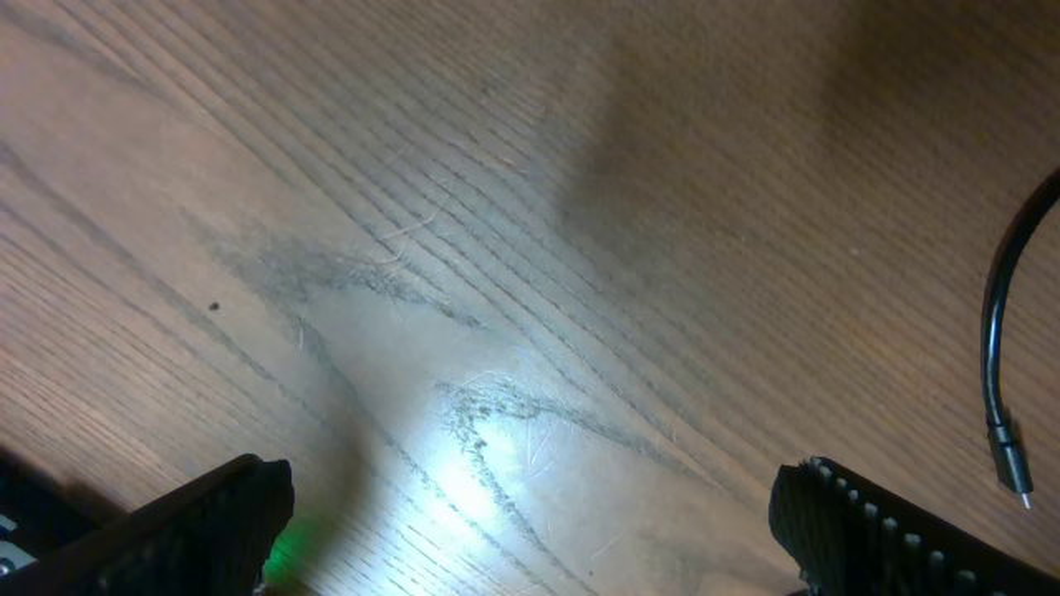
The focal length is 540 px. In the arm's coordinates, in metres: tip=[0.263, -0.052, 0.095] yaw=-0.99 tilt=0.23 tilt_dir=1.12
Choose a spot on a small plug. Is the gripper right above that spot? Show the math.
Small plug: at (1006, 446)
Spot straight below the gripper: (565, 315)
Error right in the image ≈ 0.156 m
Error up in the image ≈ -0.040 m
Image right, in the arm's axes = (cos(yaw), sin(yaw)) = (cos(-0.99), sin(-0.99)) = (0.549, -0.836)
Image up, in the arm's axes = (-sin(yaw), cos(yaw)) = (0.836, 0.549)
Move = error right × image right + error up × image up = 0.156 × (0.549, -0.836) + (-0.040) × (0.836, 0.549) = (0.052, -0.152) m
New position = tip + move = (0.263, -0.052) + (0.052, -0.152) = (0.315, -0.204) m
Distance to move = √(0.052² + (-0.152)²) = 0.161 m
Lined up (within 0.02 m)? 0.161 ≥ 0.02, so no
